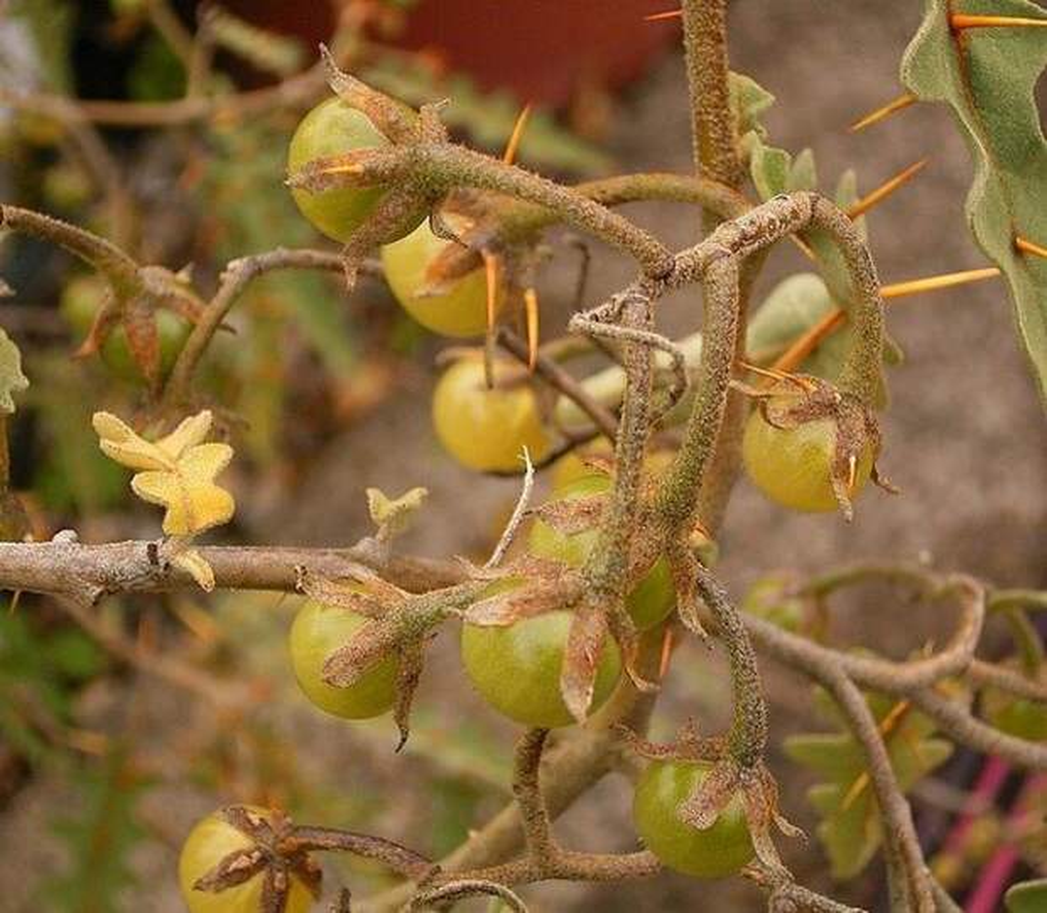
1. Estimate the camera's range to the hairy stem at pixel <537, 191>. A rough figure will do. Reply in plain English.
Relative to the camera, the hairy stem at pixel <537, 191> sits at a depth of 271 mm.
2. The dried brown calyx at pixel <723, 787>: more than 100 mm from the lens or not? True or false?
true
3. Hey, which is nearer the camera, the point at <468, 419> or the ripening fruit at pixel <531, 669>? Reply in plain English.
Comparing the point at <468, 419> with the ripening fruit at pixel <531, 669>, the nearer to the camera is the ripening fruit at pixel <531, 669>.
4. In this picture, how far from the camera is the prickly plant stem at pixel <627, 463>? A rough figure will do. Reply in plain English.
In camera coordinates, the prickly plant stem at pixel <627, 463> has a depth of 255 mm.
